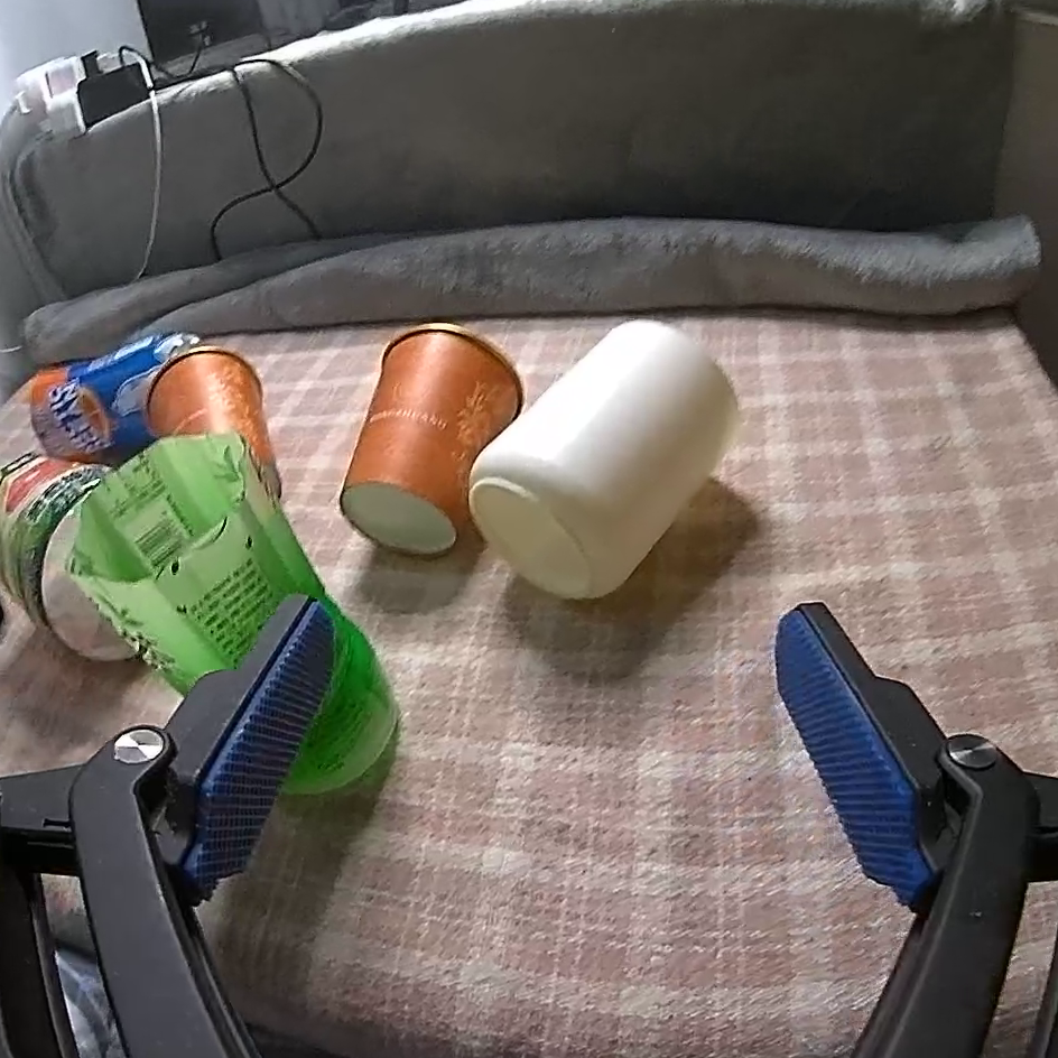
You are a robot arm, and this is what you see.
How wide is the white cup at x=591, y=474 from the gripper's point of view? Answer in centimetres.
Side to side, the width of the white cup at x=591, y=474 is about 6.7cm.

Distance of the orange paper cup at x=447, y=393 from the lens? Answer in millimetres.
Seen from the camera, the orange paper cup at x=447, y=393 lies at a depth of 291mm.

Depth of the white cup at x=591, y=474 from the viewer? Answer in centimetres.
The white cup at x=591, y=474 is at a depth of 22.9cm.

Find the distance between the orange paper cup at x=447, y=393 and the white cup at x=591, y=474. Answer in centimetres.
The orange paper cup at x=447, y=393 and the white cup at x=591, y=474 sit about 8.9cm from each other.

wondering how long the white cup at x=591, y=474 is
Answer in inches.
The real-world length of the white cup at x=591, y=474 comes to approximately 4.4in.

